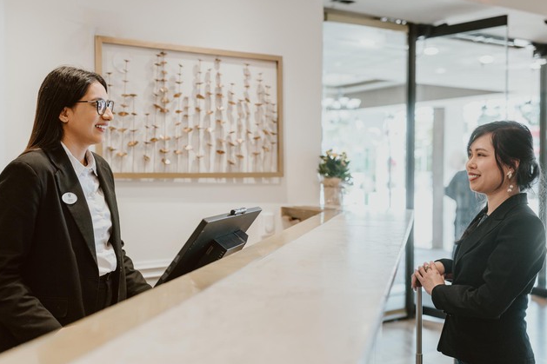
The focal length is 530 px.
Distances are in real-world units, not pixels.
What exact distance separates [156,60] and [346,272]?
2.35m

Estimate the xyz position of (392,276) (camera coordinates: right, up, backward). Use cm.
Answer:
(30, -24, -134)

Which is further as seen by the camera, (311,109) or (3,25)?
(311,109)

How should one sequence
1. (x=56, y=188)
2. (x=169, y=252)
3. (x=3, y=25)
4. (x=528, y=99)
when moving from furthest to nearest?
(x=528, y=99) → (x=169, y=252) → (x=3, y=25) → (x=56, y=188)

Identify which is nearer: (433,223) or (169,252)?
(169,252)

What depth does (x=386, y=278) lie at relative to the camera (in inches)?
50.5

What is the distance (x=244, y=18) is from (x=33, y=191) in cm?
240

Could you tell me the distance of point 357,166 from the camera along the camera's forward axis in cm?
508

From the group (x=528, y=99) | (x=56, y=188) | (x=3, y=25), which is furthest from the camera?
(x=528, y=99)

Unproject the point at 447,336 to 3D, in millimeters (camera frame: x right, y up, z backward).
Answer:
(590, -525, -1785)

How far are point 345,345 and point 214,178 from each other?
2747 mm

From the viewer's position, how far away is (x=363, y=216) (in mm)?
3006

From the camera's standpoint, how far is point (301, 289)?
1.14m

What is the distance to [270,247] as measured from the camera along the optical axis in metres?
1.79

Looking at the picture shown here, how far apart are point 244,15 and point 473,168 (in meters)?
2.26

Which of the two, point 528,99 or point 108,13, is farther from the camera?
point 528,99

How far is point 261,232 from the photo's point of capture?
365cm

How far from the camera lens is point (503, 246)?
1.56 metres

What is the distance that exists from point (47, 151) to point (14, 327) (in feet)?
1.77

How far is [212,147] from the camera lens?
3492 millimetres

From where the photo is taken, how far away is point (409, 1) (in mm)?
4383

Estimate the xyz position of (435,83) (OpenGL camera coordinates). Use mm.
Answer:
(1583, 962, -5131)

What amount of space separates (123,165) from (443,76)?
3347 millimetres
